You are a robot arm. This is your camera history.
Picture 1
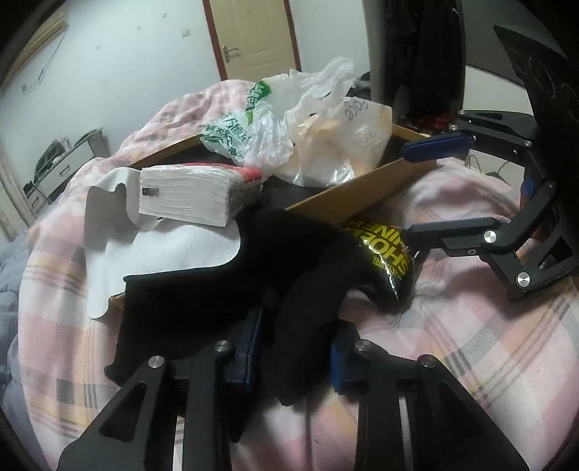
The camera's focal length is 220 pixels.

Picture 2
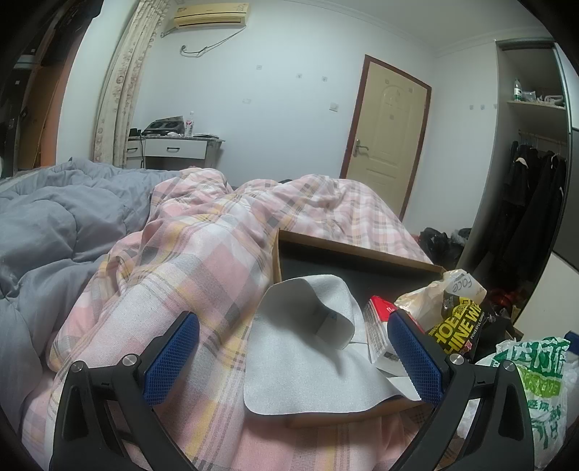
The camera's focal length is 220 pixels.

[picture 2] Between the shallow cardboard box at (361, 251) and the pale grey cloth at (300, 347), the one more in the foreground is the pale grey cloth.
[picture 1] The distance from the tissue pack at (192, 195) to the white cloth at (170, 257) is 2.9 cm.
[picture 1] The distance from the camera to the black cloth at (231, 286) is 9.7 cm.
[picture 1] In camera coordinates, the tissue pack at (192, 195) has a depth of 9.1 cm.
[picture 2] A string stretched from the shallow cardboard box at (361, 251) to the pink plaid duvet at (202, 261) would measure 23.1 cm.
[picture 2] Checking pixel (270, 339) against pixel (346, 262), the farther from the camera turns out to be pixel (346, 262).
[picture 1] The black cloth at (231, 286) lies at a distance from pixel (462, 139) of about 17.1 cm.
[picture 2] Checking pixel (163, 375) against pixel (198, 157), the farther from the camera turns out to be pixel (198, 157).
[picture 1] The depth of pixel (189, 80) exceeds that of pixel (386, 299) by 126.3 cm.
